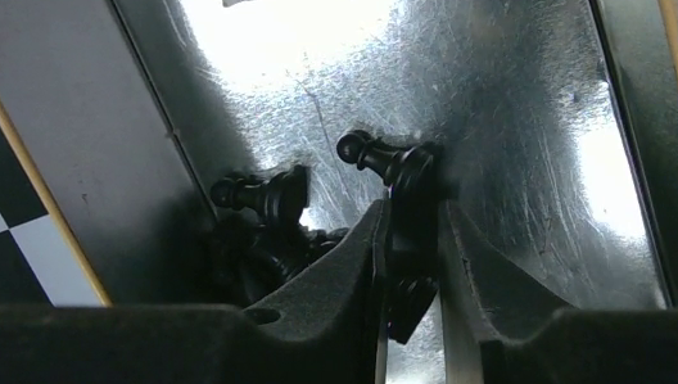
Estimate the distance between the camera and the metal tray @ (x=482, y=30). Roughly is fine. Use a full sentence.
Seen from the camera, the metal tray @ (x=482, y=30) lies at a depth of 13 cm.
What's the range from the camera to point (x=80, y=27)? Roughly is fine. Use a full sentence.
From the viewpoint of this photo, point (x=80, y=27) is 14 cm away.
How far into the scene is point (x=84, y=293), counting from the camera? Roughly is fine. Use a full sentence.
Relative to the camera, point (x=84, y=293) sits at a depth of 16 cm.
depth of point (x=365, y=107)
Roughly is fine. Tell me briefly.
Point (x=365, y=107) sits 14 cm from the camera.
Between point (x=217, y=289) and point (x=123, y=227), which is nearer the lens? Use a full sentence.
When point (x=123, y=227) and point (x=217, y=289) are compared by distance to the camera, the closer is point (x=123, y=227).
Measure the straight-line distance from the metal tray @ (x=482, y=30) to point (x=411, y=188). Roughly is fine. Use a full sentence.
Going straight from the metal tray @ (x=482, y=30) to point (x=411, y=188) covers 4 cm.
